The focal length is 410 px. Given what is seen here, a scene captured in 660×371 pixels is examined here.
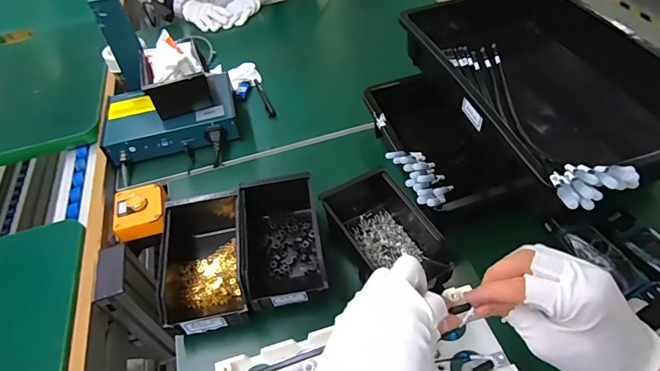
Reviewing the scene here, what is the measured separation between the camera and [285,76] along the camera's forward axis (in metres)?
0.928

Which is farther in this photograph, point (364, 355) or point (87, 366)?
point (87, 366)

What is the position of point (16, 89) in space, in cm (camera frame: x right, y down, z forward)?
(-136.2, -41.6, 178.9)

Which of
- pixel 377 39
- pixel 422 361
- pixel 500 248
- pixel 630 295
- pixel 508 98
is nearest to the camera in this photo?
pixel 422 361

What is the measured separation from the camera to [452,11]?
77.6 cm

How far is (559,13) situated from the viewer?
0.710 metres

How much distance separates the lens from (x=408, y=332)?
0.279m

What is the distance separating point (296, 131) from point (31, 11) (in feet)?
5.755

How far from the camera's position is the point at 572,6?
2.253ft

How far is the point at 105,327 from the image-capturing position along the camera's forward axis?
53.6cm

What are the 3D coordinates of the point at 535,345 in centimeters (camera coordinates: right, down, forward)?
(15.9, 12.4, 31.8)

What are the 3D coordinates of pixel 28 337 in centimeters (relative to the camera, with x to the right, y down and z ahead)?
(-48.0, 24.2, 65.6)

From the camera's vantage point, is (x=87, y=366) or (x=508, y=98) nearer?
(x=87, y=366)

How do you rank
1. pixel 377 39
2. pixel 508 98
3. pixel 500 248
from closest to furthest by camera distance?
1. pixel 500 248
2. pixel 508 98
3. pixel 377 39

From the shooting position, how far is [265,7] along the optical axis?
112.2 cm

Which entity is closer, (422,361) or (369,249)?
(422,361)

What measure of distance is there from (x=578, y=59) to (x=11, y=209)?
4.639 feet

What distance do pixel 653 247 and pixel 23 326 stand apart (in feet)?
2.998

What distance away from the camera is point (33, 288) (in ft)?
2.255

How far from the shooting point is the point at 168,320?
0.493 metres

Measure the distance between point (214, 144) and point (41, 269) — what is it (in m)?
0.363

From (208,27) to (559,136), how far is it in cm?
86.0

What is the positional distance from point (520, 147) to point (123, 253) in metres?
0.535
